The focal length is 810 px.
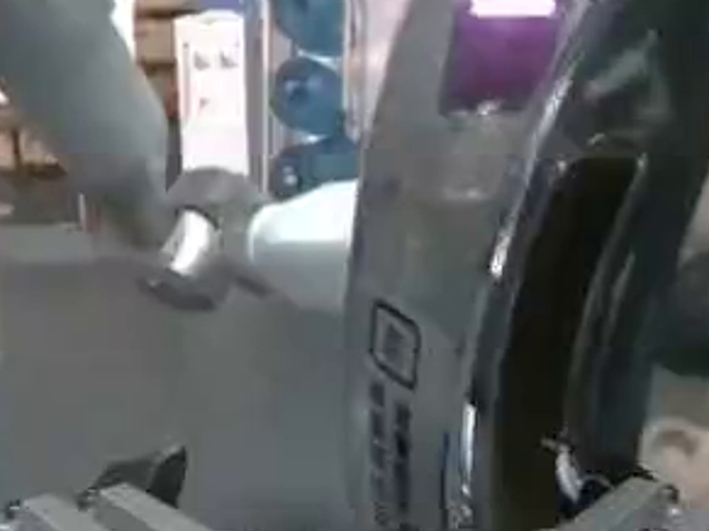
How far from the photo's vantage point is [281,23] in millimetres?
2867

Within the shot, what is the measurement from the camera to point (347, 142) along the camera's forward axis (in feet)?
9.572

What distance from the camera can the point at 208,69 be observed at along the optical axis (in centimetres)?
291.4

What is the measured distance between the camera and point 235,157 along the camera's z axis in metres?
2.978

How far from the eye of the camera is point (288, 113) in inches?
115.27

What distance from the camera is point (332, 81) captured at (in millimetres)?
2885
